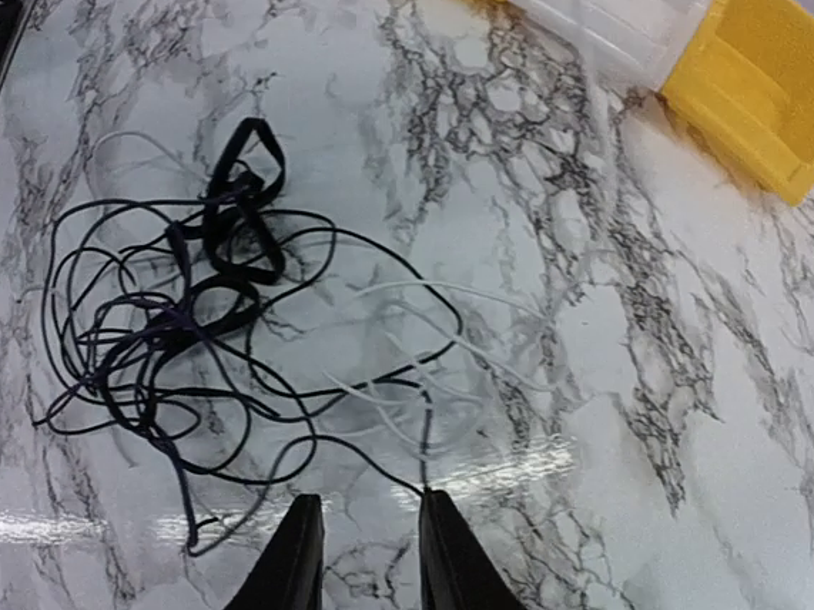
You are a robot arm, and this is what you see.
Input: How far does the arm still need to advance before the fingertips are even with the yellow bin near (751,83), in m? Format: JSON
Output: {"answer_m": 0.281}
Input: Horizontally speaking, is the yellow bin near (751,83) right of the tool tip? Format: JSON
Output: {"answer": true}
